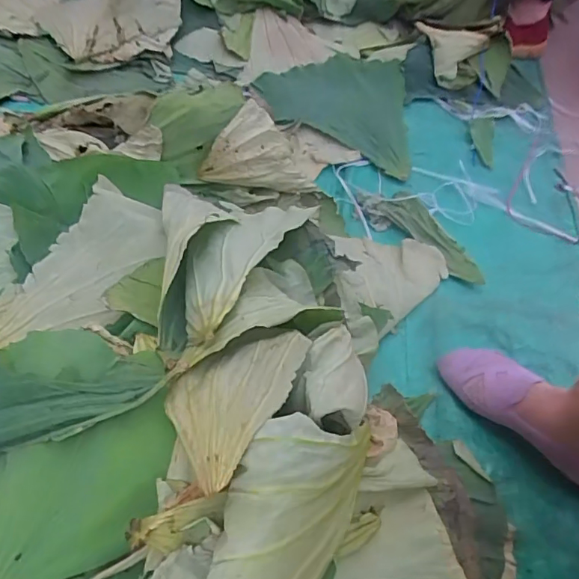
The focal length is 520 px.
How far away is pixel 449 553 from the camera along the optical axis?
55.6 cm

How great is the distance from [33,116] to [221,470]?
2.959 feet

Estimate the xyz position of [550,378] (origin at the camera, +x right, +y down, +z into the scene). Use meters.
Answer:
(0.373, 0.129, 0.766)

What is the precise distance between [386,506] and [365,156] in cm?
67.4

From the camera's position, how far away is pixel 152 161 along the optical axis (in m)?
0.86

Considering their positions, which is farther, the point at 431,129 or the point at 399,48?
the point at 399,48

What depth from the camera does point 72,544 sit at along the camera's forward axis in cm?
45.1

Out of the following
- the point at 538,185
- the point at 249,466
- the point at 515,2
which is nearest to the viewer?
the point at 249,466

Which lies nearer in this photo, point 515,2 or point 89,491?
point 89,491

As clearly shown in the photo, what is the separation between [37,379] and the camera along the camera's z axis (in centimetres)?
55.3

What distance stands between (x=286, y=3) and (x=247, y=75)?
25.8 cm

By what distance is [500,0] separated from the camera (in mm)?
1128

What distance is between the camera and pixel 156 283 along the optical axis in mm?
706

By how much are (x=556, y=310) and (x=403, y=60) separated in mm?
663

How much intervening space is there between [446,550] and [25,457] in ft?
1.50

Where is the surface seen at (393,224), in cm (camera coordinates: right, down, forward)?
(17.6, -10.8, 91.1)

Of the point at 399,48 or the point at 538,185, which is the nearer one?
the point at 538,185

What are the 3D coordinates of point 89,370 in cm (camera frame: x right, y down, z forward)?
(-22.3, 9.1, 55.5)

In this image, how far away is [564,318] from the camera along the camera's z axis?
0.82 meters

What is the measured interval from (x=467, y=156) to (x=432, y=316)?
418mm

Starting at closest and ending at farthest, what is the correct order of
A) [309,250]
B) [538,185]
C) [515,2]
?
[309,250]
[538,185]
[515,2]

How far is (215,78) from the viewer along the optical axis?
1.24 meters

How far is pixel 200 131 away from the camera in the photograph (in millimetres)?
892
